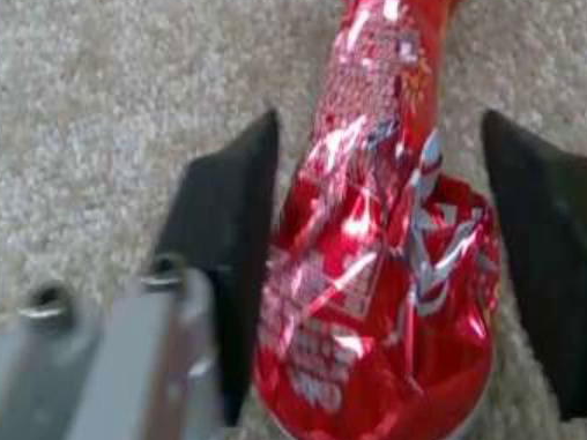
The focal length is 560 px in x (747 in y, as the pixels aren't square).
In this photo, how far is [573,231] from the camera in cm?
8.1

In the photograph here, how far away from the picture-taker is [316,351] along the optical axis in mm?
106

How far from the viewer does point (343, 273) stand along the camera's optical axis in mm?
106

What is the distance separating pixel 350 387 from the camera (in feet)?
0.34

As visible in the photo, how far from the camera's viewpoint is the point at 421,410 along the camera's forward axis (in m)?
0.10

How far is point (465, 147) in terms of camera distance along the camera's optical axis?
15.0 cm

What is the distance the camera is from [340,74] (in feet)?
0.41

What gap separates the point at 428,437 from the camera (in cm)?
10.6

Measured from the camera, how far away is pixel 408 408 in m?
0.10

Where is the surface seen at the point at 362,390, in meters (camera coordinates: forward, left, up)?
(0.103, -0.013, -0.023)
